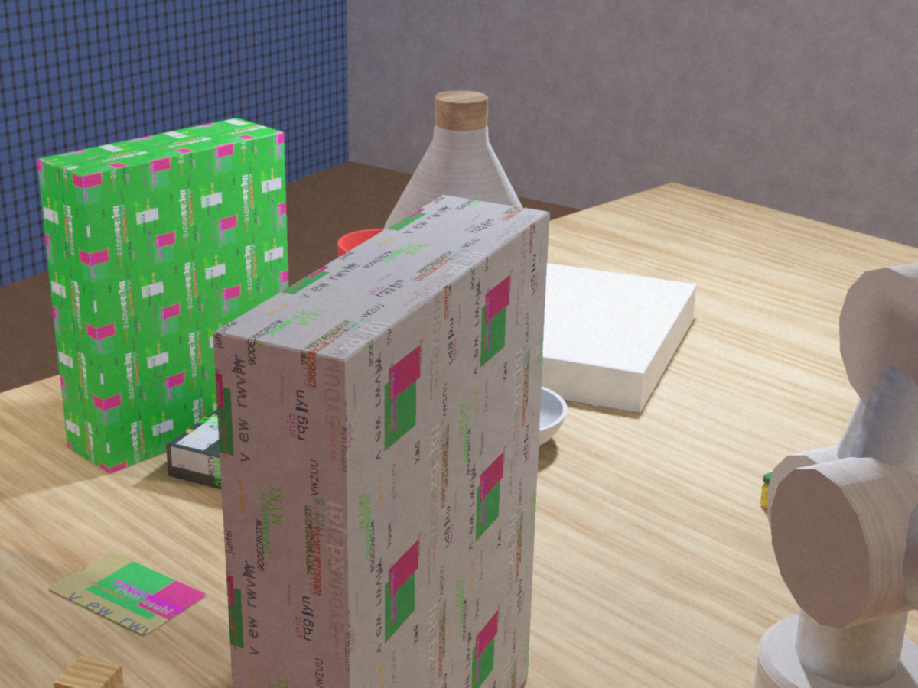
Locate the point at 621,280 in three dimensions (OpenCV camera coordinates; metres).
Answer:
(0.152, -0.060, 1.301)

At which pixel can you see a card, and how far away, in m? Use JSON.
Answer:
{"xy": [128, 593], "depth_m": 0.874}

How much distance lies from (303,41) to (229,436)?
427.7 centimetres

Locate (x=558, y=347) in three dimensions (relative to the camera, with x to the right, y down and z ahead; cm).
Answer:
(8.3, 0.3, 115.3)

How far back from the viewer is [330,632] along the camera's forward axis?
57.5 cm

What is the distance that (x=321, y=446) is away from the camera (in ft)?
1.777

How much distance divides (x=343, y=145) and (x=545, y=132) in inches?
32.75

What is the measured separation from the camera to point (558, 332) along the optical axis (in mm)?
1183

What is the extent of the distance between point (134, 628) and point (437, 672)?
251mm

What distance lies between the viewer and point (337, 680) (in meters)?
0.583

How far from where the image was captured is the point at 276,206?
1.056m

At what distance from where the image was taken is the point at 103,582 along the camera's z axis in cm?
88.4

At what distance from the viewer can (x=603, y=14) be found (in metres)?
4.304

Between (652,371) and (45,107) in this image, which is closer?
(652,371)

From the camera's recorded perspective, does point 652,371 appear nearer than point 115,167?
No

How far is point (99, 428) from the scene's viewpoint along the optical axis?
100.6 cm

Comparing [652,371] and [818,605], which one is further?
[652,371]

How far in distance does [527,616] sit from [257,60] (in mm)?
3941
